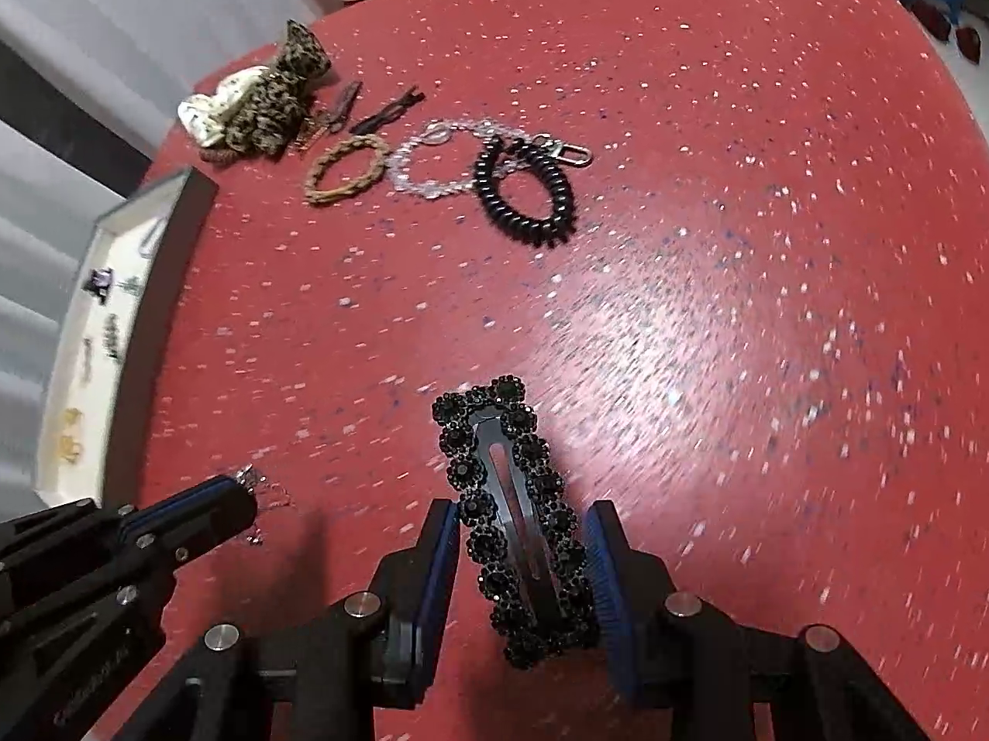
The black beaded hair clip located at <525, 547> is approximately 2.7 cm in width.
